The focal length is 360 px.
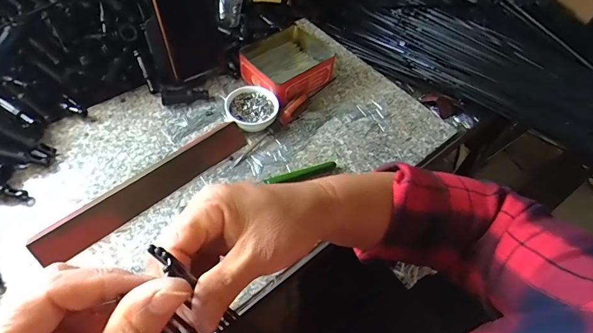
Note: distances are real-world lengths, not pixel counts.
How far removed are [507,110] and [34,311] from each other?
1.884 feet

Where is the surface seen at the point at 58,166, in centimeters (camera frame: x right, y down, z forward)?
(-30.0, 0.0, 45.6)

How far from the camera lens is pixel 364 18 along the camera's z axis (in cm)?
69.4

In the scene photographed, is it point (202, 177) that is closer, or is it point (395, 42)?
point (202, 177)

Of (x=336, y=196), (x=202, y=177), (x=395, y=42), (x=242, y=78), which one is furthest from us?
(x=395, y=42)

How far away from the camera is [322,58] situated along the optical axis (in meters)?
0.587

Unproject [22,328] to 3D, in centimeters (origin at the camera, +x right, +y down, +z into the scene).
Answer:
(-10.2, 6.0, 13.7)

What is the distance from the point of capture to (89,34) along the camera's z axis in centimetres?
51.9

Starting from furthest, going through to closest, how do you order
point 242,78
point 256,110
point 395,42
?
point 395,42 > point 242,78 > point 256,110

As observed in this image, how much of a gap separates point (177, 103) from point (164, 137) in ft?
0.202

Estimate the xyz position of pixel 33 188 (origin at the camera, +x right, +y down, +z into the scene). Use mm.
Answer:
(-320, 27, 440)

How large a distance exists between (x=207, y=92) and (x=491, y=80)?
0.427m

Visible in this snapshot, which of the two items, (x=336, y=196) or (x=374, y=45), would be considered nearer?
(x=336, y=196)

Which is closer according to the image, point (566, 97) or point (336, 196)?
point (336, 196)

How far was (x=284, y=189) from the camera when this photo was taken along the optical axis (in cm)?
23.4

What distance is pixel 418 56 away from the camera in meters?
0.611

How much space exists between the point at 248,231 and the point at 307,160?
11.14 inches

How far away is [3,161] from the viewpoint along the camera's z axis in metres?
0.437

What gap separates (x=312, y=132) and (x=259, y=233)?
0.320 m

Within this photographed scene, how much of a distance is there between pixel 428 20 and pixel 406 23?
0.127ft

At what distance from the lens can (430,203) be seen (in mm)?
301

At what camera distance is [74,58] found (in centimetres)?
49.7

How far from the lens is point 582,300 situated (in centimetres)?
23.8
